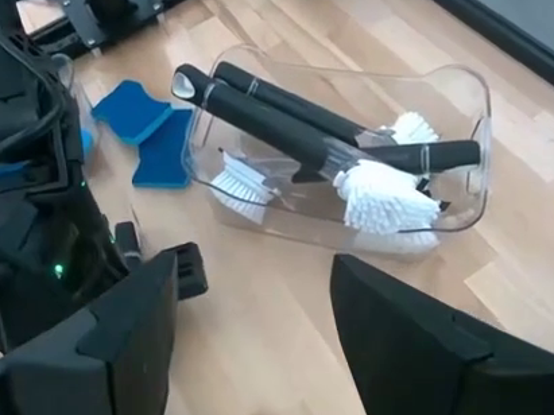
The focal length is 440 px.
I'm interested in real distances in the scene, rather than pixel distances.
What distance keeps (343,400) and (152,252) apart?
0.236m

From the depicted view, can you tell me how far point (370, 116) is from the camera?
53.2cm

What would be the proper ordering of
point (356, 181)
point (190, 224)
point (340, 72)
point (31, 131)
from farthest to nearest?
point (340, 72), point (190, 224), point (356, 181), point (31, 131)

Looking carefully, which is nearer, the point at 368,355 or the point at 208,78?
the point at 368,355

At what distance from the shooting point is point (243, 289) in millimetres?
441

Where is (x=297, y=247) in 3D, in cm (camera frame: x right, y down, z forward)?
(1.9, 4.1, 45.8)

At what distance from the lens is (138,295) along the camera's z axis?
0.079 metres

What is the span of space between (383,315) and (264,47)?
0.561 meters

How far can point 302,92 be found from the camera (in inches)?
21.79

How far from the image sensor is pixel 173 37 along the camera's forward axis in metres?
0.611

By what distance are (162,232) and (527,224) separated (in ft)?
1.207

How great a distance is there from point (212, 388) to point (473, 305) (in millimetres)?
252

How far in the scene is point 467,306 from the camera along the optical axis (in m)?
0.427

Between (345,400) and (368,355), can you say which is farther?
(345,400)

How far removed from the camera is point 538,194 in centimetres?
47.3

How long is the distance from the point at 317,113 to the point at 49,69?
0.251 meters

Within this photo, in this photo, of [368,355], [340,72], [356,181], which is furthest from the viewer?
[340,72]

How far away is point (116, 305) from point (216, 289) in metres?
0.374

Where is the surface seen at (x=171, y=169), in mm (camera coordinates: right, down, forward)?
(-124, -45, 502)

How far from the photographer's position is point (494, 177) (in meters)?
0.486

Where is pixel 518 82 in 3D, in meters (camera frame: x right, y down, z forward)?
(0.274, -0.143, 0.540)

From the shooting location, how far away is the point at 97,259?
0.290 m

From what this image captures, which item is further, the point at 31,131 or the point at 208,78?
the point at 208,78
